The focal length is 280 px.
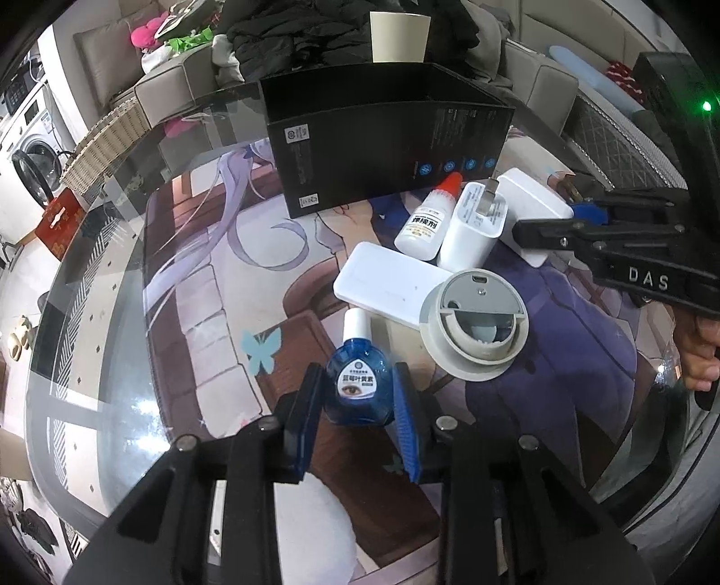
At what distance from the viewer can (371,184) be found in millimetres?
176

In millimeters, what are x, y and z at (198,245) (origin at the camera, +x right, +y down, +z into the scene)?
(-115, -38, 171)

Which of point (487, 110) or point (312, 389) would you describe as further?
point (487, 110)

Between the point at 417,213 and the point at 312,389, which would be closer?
the point at 312,389

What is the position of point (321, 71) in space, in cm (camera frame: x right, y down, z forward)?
(-3.2, -19.6, 17.6)

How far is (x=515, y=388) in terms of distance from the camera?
12.4cm

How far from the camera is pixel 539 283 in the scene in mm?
155

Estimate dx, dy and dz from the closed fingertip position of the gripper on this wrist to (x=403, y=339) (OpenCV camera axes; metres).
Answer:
(0.023, -0.015, 0.009)

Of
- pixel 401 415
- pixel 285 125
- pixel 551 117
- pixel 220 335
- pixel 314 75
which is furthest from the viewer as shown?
pixel 551 117

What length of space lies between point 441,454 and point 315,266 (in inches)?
4.82

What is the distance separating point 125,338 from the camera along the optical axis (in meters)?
0.14

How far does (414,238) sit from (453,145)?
0.08m

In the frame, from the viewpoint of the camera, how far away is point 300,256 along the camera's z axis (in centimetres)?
16.4

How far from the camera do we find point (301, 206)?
0.566 feet

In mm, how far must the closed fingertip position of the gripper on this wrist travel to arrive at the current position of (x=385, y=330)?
26

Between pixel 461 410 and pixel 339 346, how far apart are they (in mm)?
69

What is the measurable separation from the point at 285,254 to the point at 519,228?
14.5 centimetres

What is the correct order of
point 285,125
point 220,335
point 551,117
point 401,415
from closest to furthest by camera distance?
point 401,415, point 285,125, point 220,335, point 551,117

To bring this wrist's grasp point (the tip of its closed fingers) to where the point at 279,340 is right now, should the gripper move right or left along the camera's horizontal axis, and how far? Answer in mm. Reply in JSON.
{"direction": "left", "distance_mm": 41}

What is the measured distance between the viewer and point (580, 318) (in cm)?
14.2

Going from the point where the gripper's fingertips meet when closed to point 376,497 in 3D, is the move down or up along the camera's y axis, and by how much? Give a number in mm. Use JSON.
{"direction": "down", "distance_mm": 55}

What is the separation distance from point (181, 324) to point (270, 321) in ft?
0.20

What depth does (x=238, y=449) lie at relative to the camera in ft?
0.21

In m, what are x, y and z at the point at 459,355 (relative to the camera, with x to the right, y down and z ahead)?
(0.045, 0.025, 0.116)

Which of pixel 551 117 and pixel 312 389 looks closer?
pixel 312 389

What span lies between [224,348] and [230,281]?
4.3 centimetres

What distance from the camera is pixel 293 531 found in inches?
3.62
